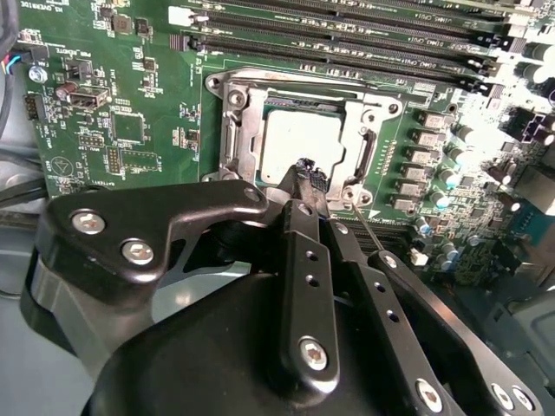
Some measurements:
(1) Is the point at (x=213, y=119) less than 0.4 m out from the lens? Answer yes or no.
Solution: Yes.
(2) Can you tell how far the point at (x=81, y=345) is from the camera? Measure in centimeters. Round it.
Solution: It's roughly 7 cm from the lens.
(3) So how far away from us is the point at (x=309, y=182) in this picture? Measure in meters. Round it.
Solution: The camera is 0.15 m from the point at (x=309, y=182).
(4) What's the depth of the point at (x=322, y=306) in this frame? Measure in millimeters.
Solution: It's about 79 mm away.
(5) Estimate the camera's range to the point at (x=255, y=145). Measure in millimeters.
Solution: Its depth is about 184 mm.
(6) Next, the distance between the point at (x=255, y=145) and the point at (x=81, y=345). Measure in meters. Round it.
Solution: approx 0.13 m
